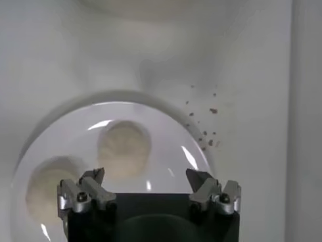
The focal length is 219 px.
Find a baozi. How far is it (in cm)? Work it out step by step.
Pixel: (124, 148)
Edges: (124, 121), (124, 178)
Size in pixels = 178 − 121 = 57 px
Physical size ≈ 9.2 cm
Distance = focal length × physical size ÷ size in pixels = 219 × 9.2 ÷ 57 = 35.3 cm
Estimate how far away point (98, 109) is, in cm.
33.2
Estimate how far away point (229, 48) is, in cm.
39.4
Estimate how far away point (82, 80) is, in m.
0.356
